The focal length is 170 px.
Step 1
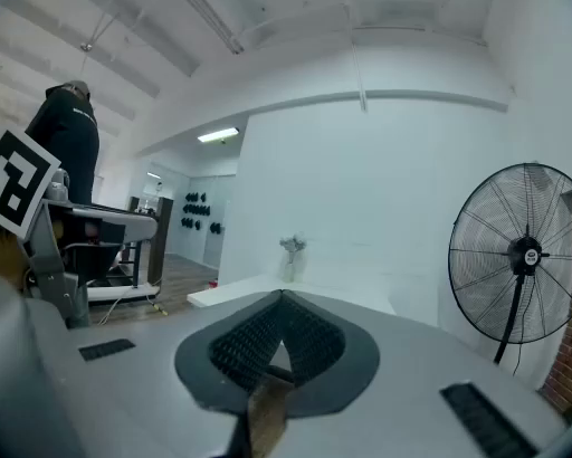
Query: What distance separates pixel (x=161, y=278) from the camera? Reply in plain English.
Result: Close to 2.02 metres.
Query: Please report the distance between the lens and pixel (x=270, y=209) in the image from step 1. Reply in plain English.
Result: The depth is 1.21 metres.
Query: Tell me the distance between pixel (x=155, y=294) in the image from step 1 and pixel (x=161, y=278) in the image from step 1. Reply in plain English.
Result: 0.23 metres or so.
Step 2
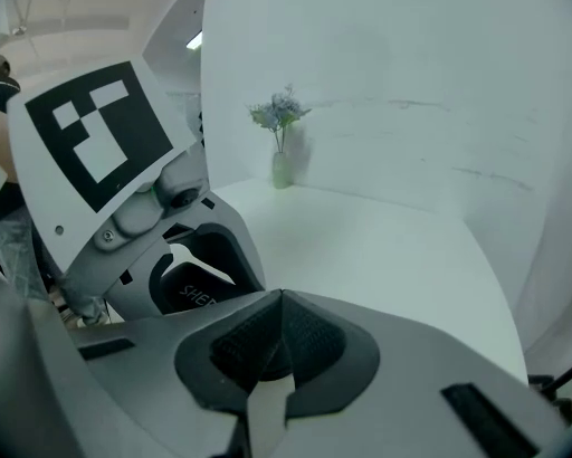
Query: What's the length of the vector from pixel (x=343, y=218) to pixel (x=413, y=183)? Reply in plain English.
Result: ~0.24 metres
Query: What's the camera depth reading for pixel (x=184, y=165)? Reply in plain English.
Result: About 0.08 metres.
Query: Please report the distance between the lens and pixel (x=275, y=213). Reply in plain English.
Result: 0.42 metres, roughly.
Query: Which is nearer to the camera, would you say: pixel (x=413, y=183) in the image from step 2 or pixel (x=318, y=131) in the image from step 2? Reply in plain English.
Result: Pixel (x=413, y=183) in the image from step 2, by the look of it.
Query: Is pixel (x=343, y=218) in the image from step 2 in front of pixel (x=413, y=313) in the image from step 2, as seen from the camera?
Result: no
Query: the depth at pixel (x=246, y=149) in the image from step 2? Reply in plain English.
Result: The camera is 0.70 metres from pixel (x=246, y=149) in the image from step 2.
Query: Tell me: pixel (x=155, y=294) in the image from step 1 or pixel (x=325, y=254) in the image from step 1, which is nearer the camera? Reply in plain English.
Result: Closer: pixel (x=325, y=254) in the image from step 1
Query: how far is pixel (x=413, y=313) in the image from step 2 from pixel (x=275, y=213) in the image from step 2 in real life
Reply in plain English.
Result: Close to 0.34 metres.
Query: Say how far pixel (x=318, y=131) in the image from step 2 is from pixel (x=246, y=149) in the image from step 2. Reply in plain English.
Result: Approximately 0.36 metres.
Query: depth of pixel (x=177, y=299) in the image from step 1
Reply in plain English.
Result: About 2.01 metres.
